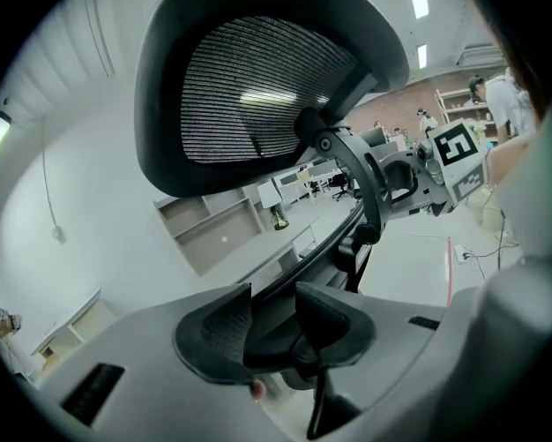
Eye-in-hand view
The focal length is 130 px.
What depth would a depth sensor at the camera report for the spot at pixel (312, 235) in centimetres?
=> about 101.1 centimeters
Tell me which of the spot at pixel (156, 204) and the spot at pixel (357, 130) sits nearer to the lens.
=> the spot at pixel (156, 204)
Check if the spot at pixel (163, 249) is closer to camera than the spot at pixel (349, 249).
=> nope
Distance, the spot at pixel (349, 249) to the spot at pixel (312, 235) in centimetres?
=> about 88.2 centimeters
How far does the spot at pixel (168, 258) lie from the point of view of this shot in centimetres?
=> about 76.0 centimeters
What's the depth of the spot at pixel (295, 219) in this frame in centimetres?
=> about 114.7 centimeters
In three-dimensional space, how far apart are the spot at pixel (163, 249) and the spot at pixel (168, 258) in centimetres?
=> about 7.7 centimeters
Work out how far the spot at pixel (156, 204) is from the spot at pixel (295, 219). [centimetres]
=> about 105.9 centimeters
